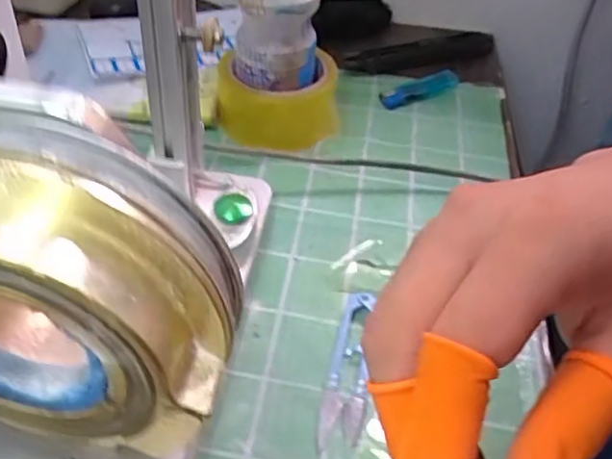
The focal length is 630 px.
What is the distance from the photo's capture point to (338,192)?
477 mm

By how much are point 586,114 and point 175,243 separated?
645mm

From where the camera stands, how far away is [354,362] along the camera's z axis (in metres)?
0.371

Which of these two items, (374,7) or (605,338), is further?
(374,7)

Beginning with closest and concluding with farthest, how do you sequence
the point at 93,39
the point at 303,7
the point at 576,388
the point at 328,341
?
the point at 576,388
the point at 328,341
the point at 303,7
the point at 93,39

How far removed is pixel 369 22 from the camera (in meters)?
0.632

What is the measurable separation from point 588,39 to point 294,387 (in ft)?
1.606

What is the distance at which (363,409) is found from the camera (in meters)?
0.348

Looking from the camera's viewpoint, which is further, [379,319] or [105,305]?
[379,319]

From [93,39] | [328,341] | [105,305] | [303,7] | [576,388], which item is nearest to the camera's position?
[105,305]

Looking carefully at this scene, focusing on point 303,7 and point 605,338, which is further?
point 303,7

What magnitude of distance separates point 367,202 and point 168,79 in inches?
7.05

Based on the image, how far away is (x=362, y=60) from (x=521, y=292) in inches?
17.65

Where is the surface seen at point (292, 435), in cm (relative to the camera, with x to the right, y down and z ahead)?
(-0.8, 10.9, 33.6)

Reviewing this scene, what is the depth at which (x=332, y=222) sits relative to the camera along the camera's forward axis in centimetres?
45.0

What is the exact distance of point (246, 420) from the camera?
338 mm

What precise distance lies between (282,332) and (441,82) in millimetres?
312

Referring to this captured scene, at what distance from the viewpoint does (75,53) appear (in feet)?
1.769

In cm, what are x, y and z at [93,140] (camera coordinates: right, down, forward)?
(-6.0, -2.5, 17.2)

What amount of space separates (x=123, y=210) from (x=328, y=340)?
238 millimetres

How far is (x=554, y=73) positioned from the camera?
68.3 cm

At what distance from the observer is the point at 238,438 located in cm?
33.1

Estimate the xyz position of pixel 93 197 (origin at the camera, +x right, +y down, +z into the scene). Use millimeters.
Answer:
(-56, -8, 163)
